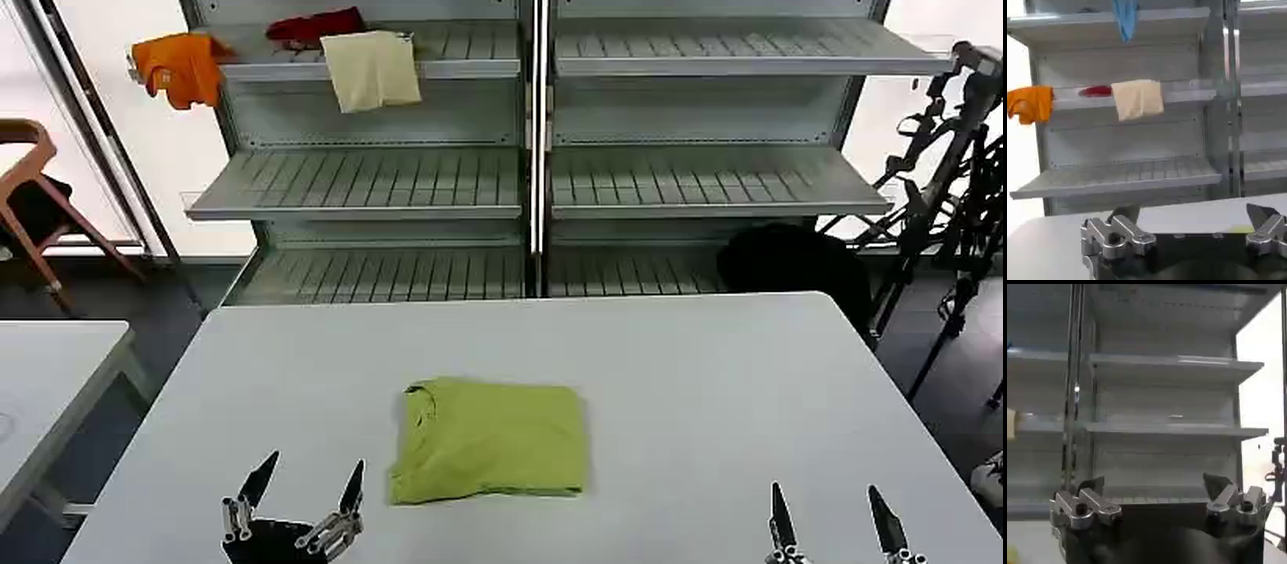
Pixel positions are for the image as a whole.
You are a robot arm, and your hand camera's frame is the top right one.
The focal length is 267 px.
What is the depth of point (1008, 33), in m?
1.156
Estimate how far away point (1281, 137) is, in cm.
154.2
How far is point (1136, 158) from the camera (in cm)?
149.5
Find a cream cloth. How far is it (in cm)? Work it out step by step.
Location: (1137, 99)
Edge pixels: (1115, 102), (1162, 95)
Span in the image = sqrt((1162 - 1115)**2 + (102 - 95)**2) = 48 px
Physical span ~ 19.4 cm
Distance from the camera = focal length * physical span / span in the image = 267 * 19.4 / 48 = 107.9 cm
